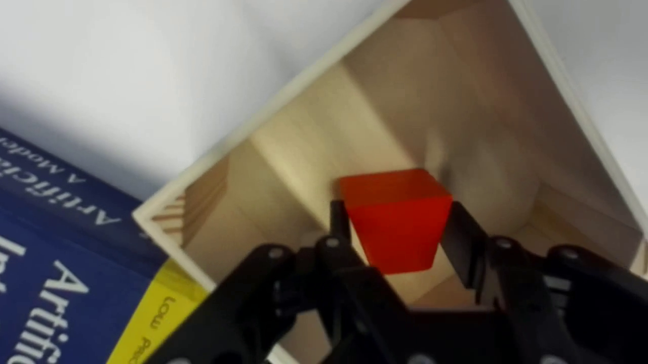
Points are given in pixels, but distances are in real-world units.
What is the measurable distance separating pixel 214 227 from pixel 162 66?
7.6 centimetres

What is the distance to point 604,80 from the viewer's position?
171 millimetres

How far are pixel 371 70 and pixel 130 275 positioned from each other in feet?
0.42

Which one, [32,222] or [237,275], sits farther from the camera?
[32,222]

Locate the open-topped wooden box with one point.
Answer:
(286, 109)

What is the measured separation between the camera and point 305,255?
0.417ft

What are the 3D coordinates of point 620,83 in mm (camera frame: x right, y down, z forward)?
(135, -46, 171)

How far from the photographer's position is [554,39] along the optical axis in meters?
0.16

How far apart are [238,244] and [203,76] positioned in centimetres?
7.6

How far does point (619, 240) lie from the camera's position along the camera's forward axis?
14.2cm

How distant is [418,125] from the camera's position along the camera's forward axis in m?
0.17

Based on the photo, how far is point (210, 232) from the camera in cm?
14.1

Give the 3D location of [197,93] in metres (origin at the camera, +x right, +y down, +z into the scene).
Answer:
(-0.058, -0.041, 0.167)

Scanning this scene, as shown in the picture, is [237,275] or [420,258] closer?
[237,275]

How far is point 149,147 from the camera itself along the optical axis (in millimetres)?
173

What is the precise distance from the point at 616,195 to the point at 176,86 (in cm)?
18.0

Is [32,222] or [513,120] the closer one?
[32,222]

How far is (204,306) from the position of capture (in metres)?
0.09
